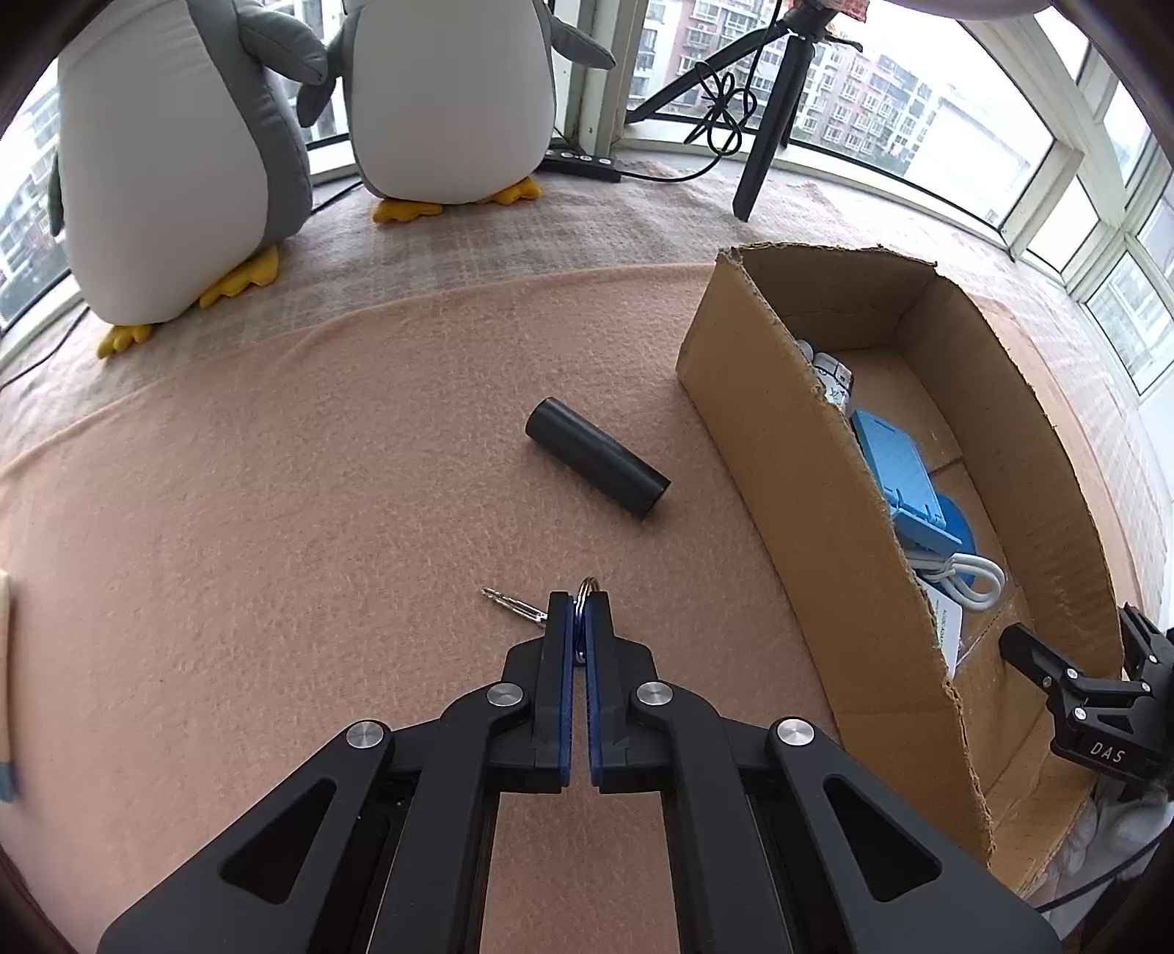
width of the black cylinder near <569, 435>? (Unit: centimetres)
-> 1.6 centimetres.
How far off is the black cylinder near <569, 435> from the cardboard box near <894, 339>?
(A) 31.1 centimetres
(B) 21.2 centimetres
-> B
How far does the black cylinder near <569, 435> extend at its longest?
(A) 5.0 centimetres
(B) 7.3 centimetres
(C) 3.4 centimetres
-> A
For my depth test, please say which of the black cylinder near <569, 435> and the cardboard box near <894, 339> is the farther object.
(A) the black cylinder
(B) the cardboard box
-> B
